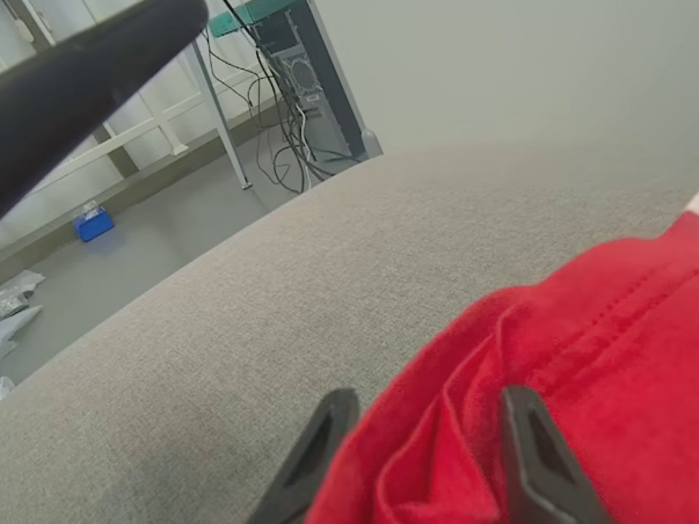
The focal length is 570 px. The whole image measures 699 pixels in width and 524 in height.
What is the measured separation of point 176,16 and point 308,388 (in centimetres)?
16.2

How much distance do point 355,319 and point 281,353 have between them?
0.042 metres

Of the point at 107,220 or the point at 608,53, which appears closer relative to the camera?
the point at 608,53

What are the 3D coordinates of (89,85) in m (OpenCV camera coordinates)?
(-0.052, -0.035, 0.130)

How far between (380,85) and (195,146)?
1399 mm

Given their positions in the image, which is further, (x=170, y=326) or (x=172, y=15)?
(x=170, y=326)

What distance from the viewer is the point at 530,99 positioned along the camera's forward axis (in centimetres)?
77.7

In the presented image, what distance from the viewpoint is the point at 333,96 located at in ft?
4.968

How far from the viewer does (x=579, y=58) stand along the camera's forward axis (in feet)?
2.259

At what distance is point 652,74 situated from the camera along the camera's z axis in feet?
2.038

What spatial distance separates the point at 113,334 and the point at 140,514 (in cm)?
22.2

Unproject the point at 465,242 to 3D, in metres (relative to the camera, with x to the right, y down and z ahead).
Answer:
(0.065, -0.011, 0.320)

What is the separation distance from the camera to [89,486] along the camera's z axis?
0.900ft

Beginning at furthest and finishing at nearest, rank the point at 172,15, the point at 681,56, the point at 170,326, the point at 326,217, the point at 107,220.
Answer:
the point at 107,220, the point at 681,56, the point at 326,217, the point at 170,326, the point at 172,15

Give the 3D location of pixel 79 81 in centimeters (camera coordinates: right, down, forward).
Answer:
(-5.4, -3.5, 12.8)

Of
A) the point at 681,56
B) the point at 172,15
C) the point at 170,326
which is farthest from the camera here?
the point at 681,56

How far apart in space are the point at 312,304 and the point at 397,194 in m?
0.151

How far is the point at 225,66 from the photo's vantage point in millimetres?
2037

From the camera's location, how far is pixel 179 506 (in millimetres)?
230

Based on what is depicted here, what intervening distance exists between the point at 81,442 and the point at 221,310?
114 millimetres

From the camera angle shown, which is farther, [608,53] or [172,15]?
[608,53]

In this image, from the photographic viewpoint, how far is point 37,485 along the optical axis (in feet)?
0.974

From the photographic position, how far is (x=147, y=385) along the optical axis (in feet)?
1.105
